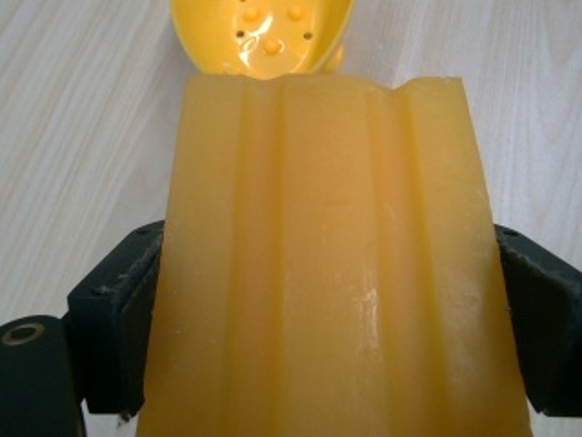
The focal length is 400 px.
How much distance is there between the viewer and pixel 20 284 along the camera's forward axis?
0.186 meters

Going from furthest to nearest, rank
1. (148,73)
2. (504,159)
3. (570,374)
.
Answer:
(148,73) > (504,159) > (570,374)

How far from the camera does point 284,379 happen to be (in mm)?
70

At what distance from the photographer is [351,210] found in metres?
0.080

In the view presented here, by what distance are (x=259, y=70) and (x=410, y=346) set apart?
15.1 centimetres

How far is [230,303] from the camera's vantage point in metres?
0.075

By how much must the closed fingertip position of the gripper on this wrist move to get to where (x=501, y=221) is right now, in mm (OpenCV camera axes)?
(88, -6, 67)

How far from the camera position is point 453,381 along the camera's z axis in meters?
0.070

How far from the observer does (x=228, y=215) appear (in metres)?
0.080

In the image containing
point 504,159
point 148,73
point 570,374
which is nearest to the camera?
point 570,374

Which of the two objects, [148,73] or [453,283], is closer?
[453,283]

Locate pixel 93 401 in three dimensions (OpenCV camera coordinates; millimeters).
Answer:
(-35, 32, 68)

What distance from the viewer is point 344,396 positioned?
6.9cm

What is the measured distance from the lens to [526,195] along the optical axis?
18.3cm

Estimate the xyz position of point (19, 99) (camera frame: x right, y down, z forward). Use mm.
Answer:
(-149, -65, 213)

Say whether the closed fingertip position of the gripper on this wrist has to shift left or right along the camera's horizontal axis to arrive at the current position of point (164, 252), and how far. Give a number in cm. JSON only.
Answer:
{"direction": "left", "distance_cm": 3.3}

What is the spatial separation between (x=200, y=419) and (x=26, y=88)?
22.3cm

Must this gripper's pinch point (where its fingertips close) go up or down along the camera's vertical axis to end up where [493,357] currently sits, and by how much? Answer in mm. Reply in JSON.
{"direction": "down", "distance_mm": 18}

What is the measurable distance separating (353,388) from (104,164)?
177 mm

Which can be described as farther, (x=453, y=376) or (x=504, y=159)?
(x=504, y=159)

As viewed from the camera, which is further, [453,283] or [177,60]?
[177,60]

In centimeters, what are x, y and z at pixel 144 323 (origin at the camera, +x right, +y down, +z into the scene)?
(-2.7, 1.9, 7.2)

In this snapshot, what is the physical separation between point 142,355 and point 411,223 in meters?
0.057

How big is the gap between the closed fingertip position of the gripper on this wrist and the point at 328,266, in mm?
37

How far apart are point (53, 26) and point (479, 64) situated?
236 mm

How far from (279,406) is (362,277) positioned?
1.09 inches

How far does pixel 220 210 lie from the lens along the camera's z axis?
8.1 centimetres
